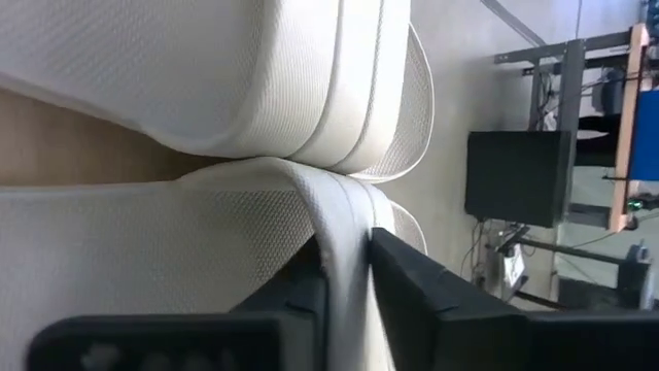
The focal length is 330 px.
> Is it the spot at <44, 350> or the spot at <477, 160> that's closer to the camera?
The spot at <44, 350>.
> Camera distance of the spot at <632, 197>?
About 2.03 metres.
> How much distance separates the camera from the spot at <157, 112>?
About 0.10 metres.
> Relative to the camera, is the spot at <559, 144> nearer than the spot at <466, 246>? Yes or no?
Yes.
